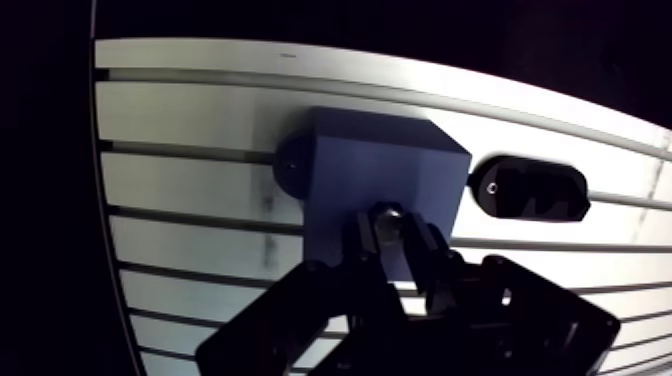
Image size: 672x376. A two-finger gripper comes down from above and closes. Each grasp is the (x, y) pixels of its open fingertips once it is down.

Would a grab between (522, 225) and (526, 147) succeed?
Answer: Yes

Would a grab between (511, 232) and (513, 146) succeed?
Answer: Yes

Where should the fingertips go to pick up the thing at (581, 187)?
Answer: [[533, 226], [546, 149]]

